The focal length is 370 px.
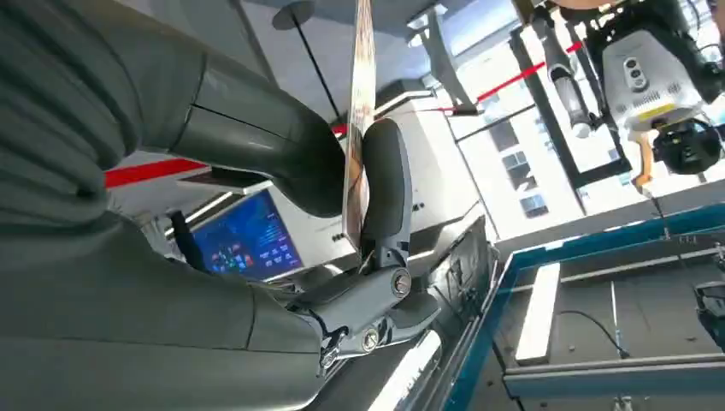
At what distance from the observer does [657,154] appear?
1552 mm

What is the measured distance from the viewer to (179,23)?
1.116 meters

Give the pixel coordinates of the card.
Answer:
[359,128]

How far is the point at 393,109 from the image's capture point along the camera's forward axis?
515.4 cm

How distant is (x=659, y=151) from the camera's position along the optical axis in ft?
5.059

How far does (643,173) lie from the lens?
4.953 ft
